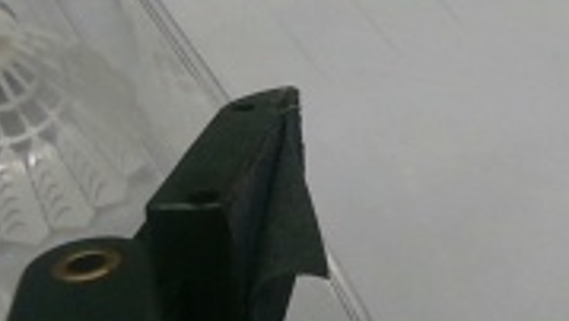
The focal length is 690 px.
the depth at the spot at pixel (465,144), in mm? 227 mm
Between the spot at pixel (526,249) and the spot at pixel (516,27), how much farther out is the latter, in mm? 55 mm
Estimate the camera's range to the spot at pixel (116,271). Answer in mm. 78 mm
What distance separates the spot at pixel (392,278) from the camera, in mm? 199 mm
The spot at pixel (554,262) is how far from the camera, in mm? 202 mm
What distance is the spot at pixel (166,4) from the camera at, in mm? 262 mm
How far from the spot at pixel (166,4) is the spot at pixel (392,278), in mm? 131 mm
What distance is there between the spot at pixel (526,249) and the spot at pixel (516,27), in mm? 98 mm
